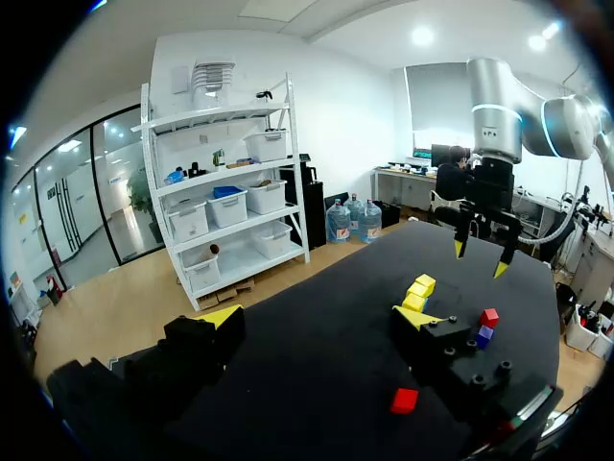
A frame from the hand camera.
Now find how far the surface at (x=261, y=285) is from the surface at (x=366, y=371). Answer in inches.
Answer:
Looks like 56.5in.
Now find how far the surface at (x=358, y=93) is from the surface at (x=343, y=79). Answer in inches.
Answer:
Looks like 11.7in.
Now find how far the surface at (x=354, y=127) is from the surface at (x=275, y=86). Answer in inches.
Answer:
Looks like 48.6in.
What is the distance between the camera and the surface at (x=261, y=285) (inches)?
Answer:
62.2in from the camera.
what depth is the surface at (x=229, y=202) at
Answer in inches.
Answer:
Looks like 51.6in.
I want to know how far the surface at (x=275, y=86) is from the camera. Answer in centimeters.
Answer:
The depth is 140.3cm.
